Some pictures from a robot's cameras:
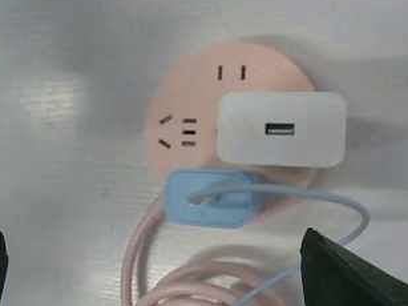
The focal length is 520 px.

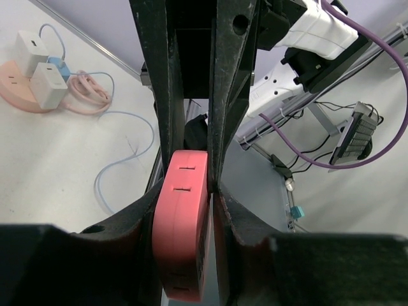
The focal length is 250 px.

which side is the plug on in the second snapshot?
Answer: left
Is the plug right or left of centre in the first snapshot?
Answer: right
